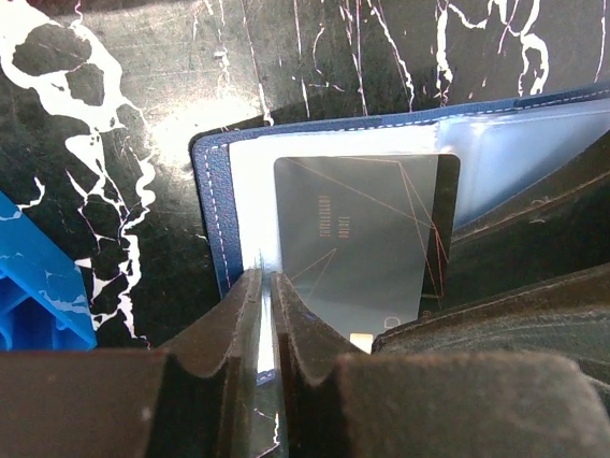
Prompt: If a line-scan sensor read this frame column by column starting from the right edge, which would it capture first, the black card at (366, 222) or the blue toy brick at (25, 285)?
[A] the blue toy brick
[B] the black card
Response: [B] the black card

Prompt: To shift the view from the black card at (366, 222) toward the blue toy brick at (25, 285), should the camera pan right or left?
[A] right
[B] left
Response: [B] left

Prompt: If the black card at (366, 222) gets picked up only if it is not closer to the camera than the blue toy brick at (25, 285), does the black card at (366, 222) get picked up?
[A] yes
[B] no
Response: [A] yes

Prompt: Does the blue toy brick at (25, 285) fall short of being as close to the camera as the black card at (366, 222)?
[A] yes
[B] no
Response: [B] no

